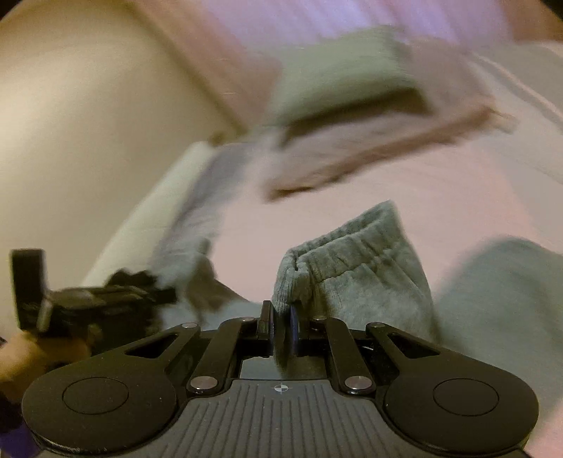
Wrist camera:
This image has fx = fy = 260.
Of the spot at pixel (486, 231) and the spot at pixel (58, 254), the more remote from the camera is the spot at pixel (58, 254).
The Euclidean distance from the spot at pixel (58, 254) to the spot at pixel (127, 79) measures 49.8in.
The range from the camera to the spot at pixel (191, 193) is 51.9in.
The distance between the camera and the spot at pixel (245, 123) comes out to 81.0in.
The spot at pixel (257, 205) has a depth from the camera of 32.9in.
